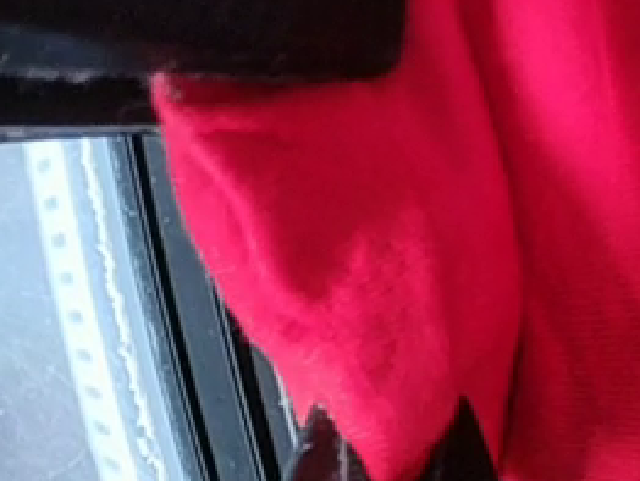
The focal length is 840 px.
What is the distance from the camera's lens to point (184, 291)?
17.0 centimetres

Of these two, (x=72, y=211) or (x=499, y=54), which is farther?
(x=72, y=211)

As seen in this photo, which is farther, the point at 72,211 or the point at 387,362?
the point at 72,211

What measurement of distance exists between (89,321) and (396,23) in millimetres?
159

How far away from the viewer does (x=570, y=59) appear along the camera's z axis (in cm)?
7.6

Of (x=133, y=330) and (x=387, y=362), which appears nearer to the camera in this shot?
(x=387, y=362)

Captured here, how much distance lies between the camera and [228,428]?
16.6cm

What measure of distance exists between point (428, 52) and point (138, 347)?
12.8 centimetres

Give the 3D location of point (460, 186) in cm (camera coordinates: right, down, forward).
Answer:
(1.4, -0.5, 8.3)

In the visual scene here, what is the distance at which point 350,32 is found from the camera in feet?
0.26

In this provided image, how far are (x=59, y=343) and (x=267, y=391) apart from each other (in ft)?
0.41

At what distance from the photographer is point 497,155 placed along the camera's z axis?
86 mm

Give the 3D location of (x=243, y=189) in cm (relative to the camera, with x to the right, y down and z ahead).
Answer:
(-0.7, -0.5, 7.7)

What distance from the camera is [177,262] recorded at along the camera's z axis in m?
0.17

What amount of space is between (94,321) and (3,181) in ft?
0.29

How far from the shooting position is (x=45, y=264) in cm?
24.7

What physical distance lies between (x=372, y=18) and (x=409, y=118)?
0.01 metres

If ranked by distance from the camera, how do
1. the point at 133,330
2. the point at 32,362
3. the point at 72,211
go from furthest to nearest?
1. the point at 32,362
2. the point at 72,211
3. the point at 133,330

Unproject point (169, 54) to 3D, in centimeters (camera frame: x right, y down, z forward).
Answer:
(-1.2, -1.5, 6.6)

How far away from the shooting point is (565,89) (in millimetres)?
78

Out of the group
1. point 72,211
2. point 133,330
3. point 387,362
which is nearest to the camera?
point 387,362

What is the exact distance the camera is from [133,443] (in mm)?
212

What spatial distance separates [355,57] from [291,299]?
0.03 meters
